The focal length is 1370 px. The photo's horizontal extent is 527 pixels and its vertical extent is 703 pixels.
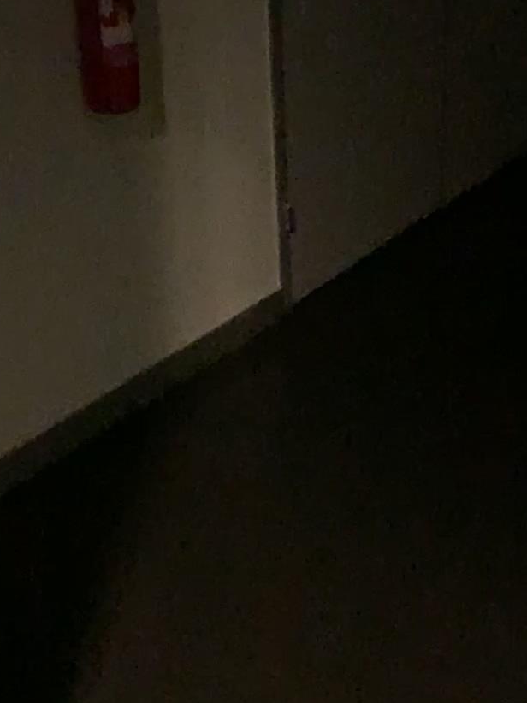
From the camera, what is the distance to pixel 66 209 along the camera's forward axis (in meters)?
2.63

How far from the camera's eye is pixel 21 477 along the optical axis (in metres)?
2.68

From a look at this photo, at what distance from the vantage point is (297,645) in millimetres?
2258

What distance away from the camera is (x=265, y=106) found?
9.98 ft

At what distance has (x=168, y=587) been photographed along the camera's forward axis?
2.40 metres

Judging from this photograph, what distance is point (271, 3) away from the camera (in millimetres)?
2958

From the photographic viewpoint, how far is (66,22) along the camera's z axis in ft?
8.19
